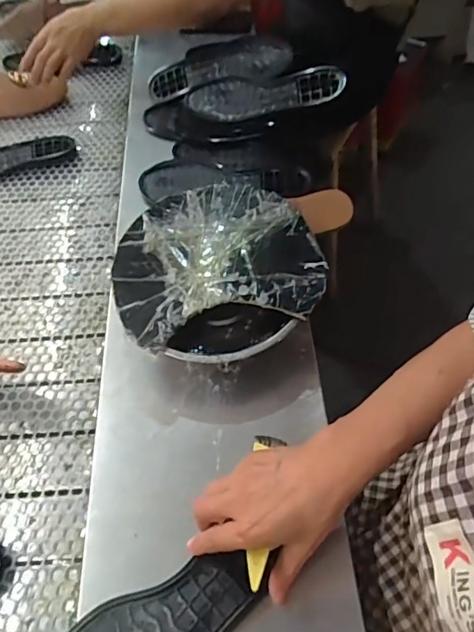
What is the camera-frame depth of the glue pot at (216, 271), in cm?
57.8
